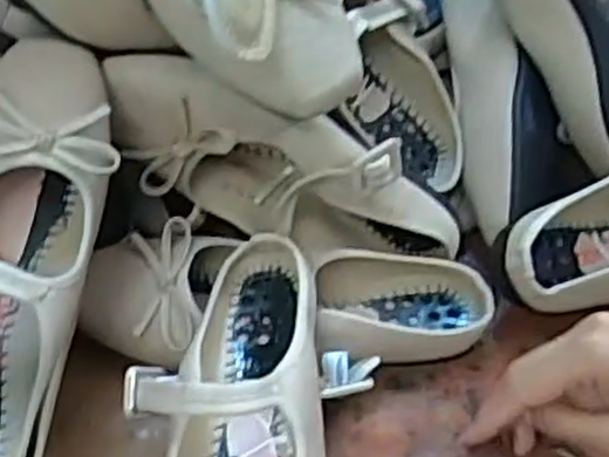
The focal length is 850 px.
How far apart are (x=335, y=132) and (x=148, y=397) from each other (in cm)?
18.0

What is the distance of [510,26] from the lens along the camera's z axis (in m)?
0.555

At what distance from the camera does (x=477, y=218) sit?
0.578 meters

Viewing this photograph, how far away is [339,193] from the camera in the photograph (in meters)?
0.497

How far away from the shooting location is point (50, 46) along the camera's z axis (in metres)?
0.431

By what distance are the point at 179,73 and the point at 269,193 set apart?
10.1cm

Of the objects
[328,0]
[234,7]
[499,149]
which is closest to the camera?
[234,7]

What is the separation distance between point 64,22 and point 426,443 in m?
0.301

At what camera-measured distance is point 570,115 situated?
58.1cm

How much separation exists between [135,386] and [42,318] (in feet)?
0.196

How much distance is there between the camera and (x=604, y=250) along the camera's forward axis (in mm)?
555

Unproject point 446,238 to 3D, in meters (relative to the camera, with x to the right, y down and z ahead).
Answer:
(0.083, 0.007, 0.538)

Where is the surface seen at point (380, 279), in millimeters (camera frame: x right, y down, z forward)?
(44, 31, 532)

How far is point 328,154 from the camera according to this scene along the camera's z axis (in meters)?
0.489

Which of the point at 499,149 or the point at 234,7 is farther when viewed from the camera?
the point at 499,149

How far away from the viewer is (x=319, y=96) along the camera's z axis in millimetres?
441

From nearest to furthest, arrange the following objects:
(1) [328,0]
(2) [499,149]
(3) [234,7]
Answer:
(3) [234,7] < (1) [328,0] < (2) [499,149]

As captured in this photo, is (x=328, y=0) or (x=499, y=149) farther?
(x=499, y=149)

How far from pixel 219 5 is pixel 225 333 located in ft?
0.597

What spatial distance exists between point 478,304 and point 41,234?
25.2 cm

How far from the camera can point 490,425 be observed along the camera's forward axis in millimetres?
461

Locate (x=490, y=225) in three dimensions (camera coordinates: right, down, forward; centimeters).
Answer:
(11.7, -0.1, 57.9)

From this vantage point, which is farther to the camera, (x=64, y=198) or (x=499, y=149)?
(x=499, y=149)
